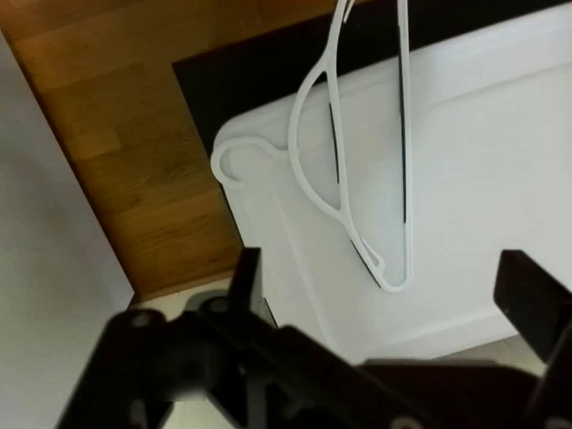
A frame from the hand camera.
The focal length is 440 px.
**Ranking point (x=163, y=176) and point (x=74, y=379) by distance from the camera, which comes out farther?**
point (x=163, y=176)

**How far back from the lens is point (x=235, y=34)? A rough figure will do.**
about 989 millimeters

**Please report the distance between the lens and point (x=181, y=263). A rough figure will do.**
about 1222 millimeters

**Distance of point (x=478, y=216) from camera < 300 millimeters?**
no

**quick check: point (x=550, y=380) or point (x=157, y=147) closer to cam?**
point (x=550, y=380)

**Next, the distance between point (x=157, y=147) and point (x=181, y=263). A rough figure will do.**
about 330 millimeters

